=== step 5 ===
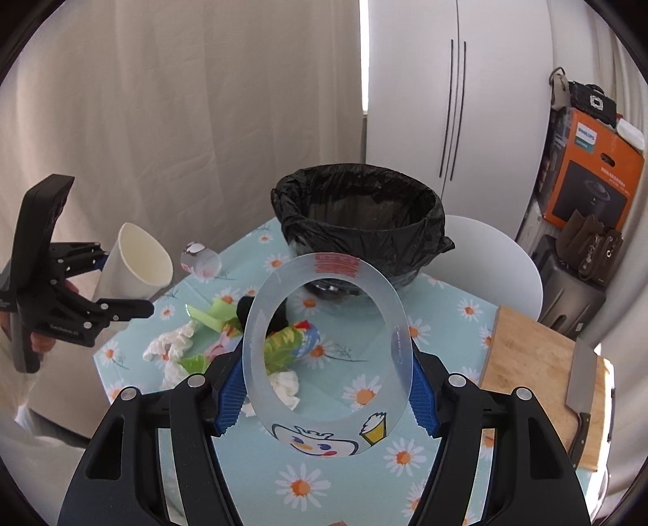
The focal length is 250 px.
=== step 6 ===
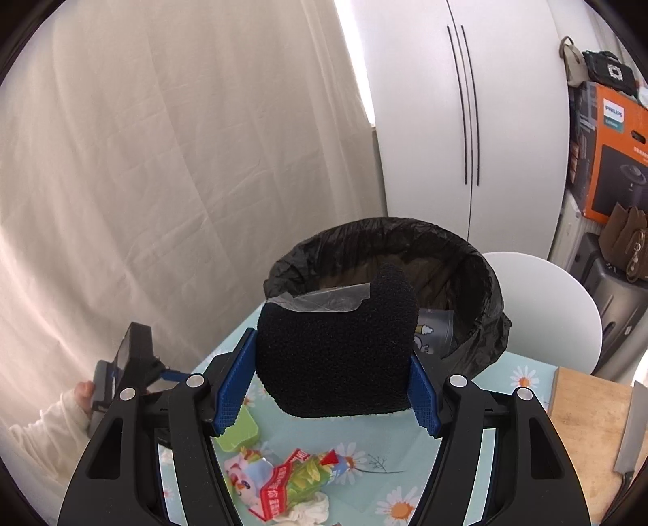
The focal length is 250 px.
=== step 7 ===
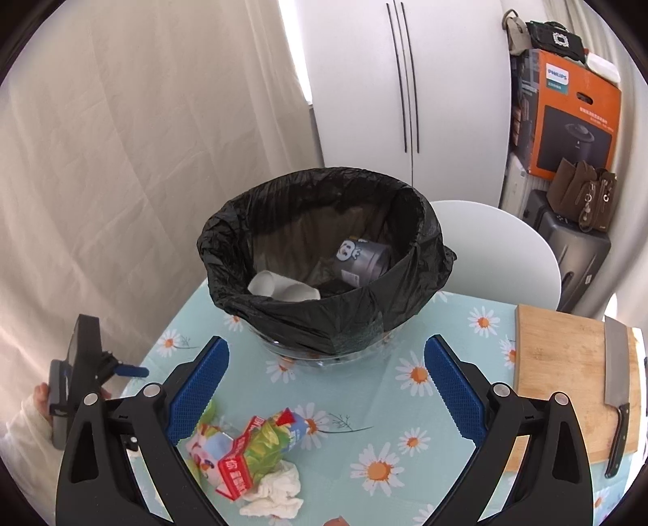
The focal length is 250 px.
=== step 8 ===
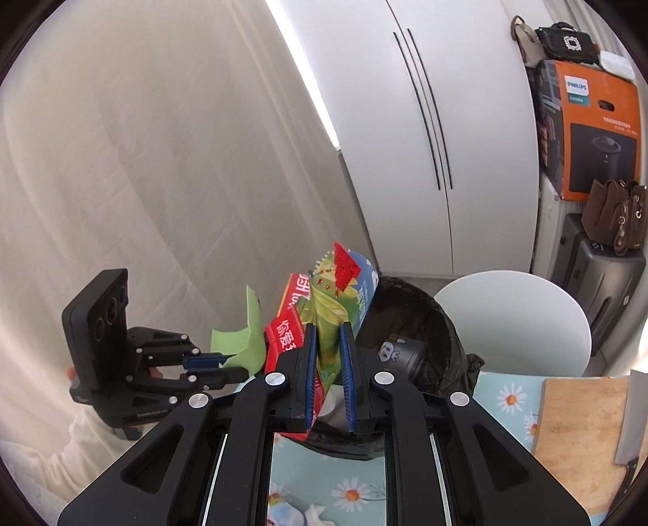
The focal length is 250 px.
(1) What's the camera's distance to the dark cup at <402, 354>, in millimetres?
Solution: approximately 336 mm
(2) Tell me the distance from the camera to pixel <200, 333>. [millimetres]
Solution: approximately 634 mm
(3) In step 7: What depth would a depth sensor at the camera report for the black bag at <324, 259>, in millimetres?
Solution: approximately 414 mm
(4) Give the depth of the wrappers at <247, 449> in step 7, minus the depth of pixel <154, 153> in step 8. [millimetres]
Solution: -294 mm
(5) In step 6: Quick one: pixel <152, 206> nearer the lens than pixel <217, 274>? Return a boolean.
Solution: true
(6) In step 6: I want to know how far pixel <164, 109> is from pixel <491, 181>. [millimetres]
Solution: approximately 1280 mm
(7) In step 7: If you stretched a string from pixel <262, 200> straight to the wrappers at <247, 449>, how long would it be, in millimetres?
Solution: approximately 307 mm
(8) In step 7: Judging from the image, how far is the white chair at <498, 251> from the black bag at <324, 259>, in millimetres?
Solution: approximately 335 mm
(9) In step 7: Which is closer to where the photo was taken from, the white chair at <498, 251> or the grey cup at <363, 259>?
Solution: the grey cup
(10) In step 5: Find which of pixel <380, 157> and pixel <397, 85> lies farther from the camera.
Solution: pixel <380, 157>
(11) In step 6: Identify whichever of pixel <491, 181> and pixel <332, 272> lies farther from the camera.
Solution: pixel <491, 181>
